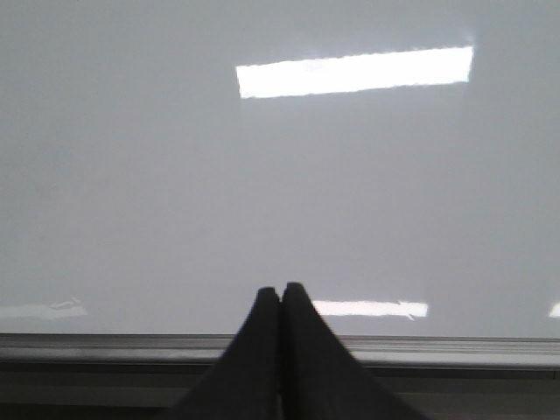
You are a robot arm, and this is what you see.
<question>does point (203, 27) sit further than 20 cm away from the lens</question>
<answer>Yes</answer>
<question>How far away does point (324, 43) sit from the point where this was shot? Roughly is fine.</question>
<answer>37 cm</answer>
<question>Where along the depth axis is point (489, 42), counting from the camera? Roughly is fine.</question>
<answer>35 cm</answer>
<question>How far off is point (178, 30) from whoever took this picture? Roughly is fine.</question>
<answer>40 cm</answer>
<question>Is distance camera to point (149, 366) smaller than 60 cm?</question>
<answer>Yes</answer>
